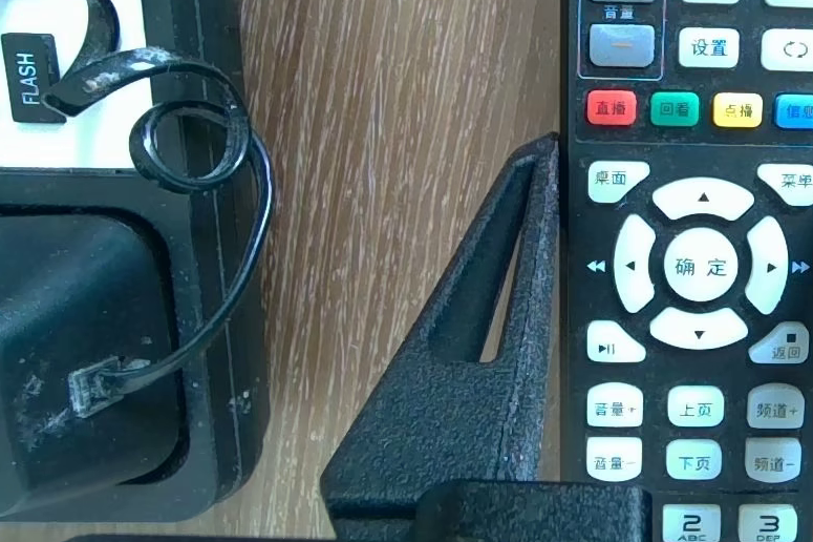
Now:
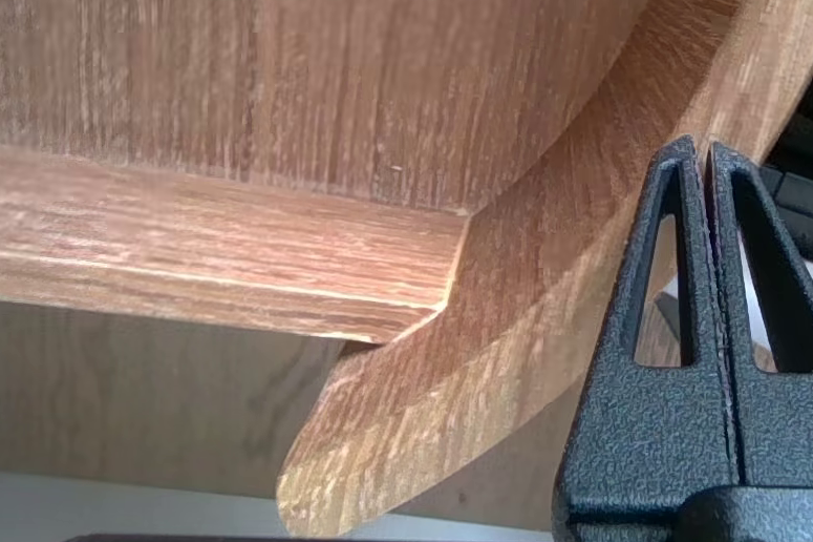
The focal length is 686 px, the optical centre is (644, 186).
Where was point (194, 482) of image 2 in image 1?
out of view
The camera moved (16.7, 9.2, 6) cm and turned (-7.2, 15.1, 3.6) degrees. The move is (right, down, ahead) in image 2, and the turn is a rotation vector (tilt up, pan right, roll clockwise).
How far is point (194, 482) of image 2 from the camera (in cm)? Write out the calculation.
In image 1: out of view, so can't triangulate
Depth by eye ≈ 77.6 cm
